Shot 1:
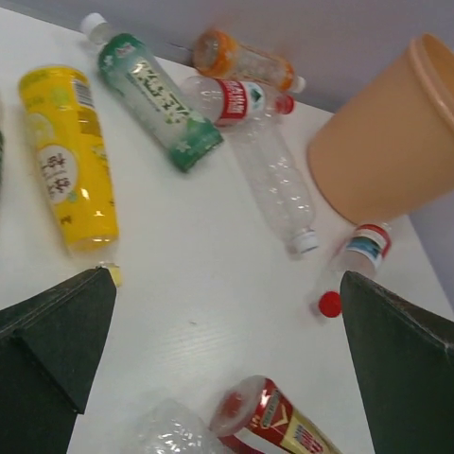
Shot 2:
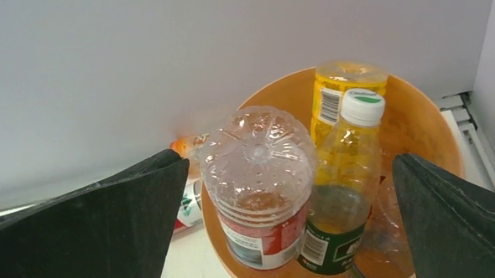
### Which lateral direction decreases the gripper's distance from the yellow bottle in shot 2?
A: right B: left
A: right

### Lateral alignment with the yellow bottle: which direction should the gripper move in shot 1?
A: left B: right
A: left

